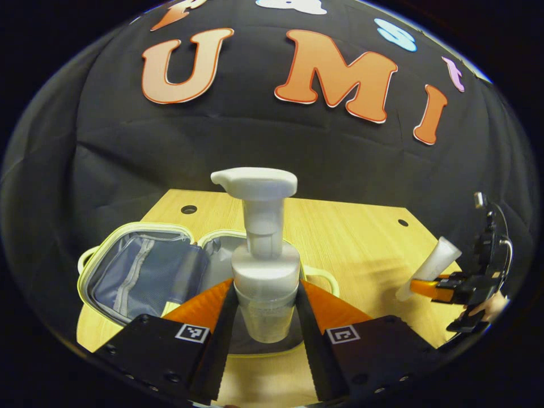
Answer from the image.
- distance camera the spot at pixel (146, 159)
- 55.8 centimetres
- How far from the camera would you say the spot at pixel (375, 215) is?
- 67.8 centimetres
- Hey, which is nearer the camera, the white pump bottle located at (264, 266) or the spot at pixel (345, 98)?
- the white pump bottle located at (264, 266)
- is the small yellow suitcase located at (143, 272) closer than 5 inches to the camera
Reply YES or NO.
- NO
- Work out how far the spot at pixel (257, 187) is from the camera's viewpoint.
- 8.1 centimetres
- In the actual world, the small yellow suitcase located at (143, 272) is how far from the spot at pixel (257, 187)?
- 38.8 centimetres
